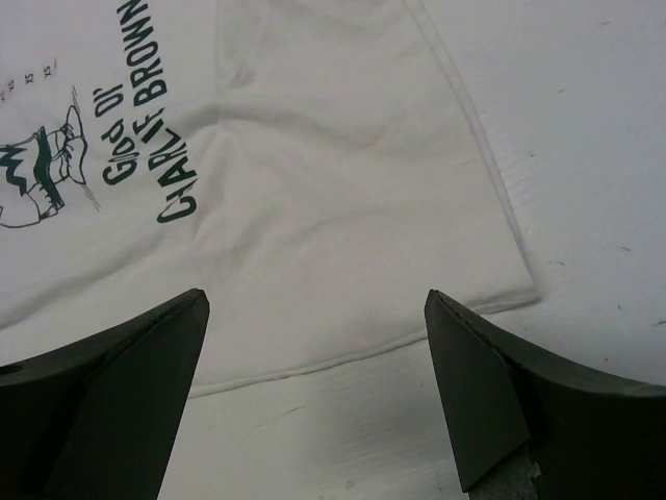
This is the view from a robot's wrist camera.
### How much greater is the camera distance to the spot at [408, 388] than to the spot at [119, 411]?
13.2 centimeters.

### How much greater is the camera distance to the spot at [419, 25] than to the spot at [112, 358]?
15.2 centimeters.

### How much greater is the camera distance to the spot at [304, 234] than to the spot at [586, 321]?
5.4 centimeters.

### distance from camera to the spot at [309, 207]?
25.1 centimeters.

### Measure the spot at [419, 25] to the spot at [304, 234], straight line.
14.2 centimeters.

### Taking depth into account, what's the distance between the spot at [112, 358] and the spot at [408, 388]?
16.8 centimeters.

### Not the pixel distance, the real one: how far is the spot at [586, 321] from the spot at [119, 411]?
20.2 centimeters.

